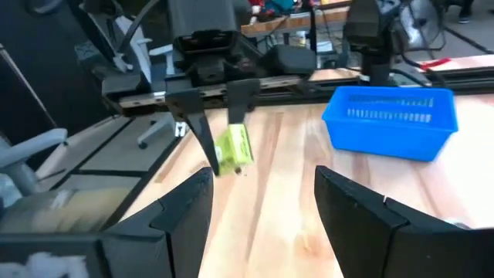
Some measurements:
forward distance from the gripper tips along the tool axis to the blue bin at (x=388, y=134) - 20.1 cm.
lateral gap from the jaws to the blue bin at (x=388, y=134) - Right by 17.0 cm.
